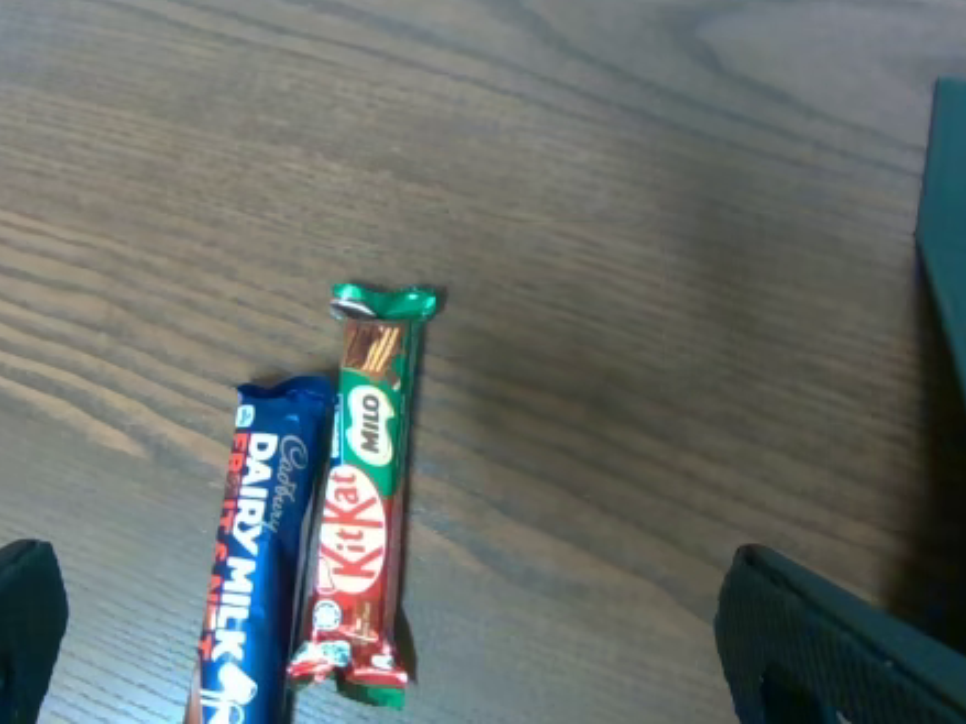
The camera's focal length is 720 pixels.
### Tell me which way, left or right, the TCP should go for the blue-wrapped chocolate bar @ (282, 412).
Left

### Along the tool's pointing axis, how far past the tip is the blue-wrapped chocolate bar? A rough figure will do.
0.14 m

